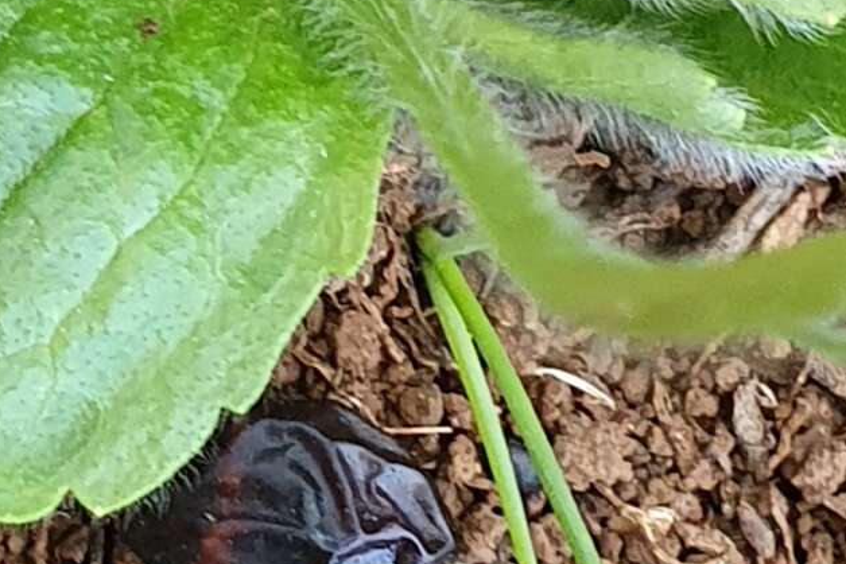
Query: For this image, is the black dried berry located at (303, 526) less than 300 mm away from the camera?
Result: Yes.
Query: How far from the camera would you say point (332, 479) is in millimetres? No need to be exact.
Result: 152 mm.
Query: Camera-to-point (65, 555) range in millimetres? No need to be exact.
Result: 155 mm.
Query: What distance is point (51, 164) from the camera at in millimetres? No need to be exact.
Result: 142 mm.
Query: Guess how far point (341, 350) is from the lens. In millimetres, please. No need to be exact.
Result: 156 mm.
